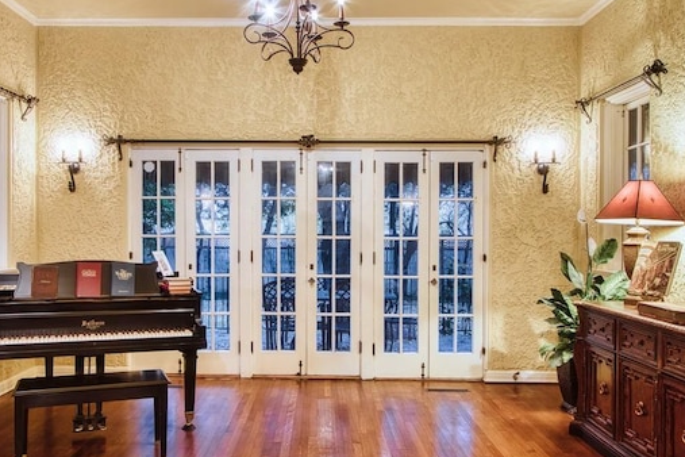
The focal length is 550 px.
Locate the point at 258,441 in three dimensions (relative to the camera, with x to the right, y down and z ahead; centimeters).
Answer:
(-57, 145, 371)

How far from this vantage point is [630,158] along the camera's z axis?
499 cm

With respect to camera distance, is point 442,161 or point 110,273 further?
point 442,161

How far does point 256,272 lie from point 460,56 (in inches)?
113

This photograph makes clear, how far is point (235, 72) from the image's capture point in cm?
537

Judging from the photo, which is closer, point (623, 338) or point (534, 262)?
point (623, 338)

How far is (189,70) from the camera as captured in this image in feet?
17.5

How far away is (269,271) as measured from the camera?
5.41 m

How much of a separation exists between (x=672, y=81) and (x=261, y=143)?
3370mm

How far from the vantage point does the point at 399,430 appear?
4.01 metres

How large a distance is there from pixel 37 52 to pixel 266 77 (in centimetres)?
223

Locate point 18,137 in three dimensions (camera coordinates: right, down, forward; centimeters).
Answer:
(-295, -83, 491)

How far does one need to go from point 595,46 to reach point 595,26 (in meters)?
0.19

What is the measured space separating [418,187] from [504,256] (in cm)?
106

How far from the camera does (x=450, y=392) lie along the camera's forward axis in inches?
198

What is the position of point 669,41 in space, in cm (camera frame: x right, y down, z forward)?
(231, -132, 413)

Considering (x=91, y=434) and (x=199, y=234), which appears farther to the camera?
(x=199, y=234)

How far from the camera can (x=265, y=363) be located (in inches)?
212

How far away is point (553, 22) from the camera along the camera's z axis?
547 centimetres

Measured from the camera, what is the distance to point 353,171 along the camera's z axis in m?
5.45

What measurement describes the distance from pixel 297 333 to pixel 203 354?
957 mm
